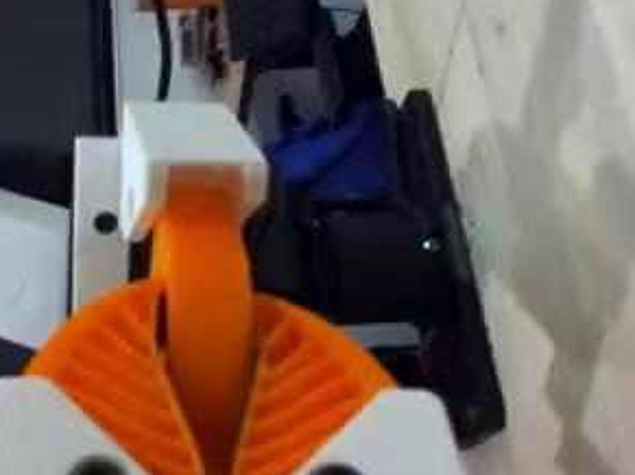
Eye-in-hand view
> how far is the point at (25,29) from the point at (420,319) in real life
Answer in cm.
~254.2 centimetres
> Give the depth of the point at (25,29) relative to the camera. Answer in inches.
~103.7 inches
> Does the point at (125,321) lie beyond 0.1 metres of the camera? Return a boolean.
true
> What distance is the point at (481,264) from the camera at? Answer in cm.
~41.9 centimetres
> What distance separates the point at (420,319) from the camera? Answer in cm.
~44.8 centimetres
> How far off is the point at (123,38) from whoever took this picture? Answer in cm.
~274.3 centimetres
